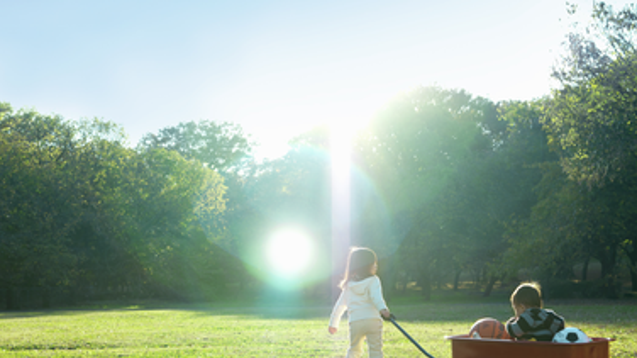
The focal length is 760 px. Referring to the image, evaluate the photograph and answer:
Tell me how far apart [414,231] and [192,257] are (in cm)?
1460

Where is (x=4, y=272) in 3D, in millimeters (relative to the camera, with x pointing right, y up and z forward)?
(-16382, -4851, 39698)

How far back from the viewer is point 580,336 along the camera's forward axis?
716 cm

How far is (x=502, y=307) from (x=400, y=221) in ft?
38.1

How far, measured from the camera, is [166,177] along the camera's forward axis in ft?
160

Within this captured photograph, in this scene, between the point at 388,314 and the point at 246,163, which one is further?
the point at 246,163

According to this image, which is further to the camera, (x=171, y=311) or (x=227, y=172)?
(x=227, y=172)

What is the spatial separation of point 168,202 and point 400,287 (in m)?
19.9

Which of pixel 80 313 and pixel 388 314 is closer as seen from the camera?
pixel 388 314

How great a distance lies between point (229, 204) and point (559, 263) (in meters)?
29.0

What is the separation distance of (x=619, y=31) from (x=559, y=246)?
12.0m

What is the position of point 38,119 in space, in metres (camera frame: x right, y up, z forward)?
(-20.41, 4.32, 55.16)

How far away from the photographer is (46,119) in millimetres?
54158

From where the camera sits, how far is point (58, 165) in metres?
42.3

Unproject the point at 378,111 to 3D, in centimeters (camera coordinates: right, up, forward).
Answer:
(370, 417, 4652)

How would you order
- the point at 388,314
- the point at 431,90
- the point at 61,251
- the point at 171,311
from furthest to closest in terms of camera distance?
the point at 431,90, the point at 61,251, the point at 171,311, the point at 388,314

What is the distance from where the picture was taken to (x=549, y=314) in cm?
729

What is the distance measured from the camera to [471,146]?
46144 mm

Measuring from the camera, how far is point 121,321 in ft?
79.3

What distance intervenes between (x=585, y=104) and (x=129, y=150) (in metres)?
31.3

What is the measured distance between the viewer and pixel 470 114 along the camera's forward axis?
4803 centimetres

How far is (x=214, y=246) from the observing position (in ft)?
161

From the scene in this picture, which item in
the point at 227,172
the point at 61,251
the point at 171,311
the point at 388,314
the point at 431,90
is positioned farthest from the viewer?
the point at 227,172
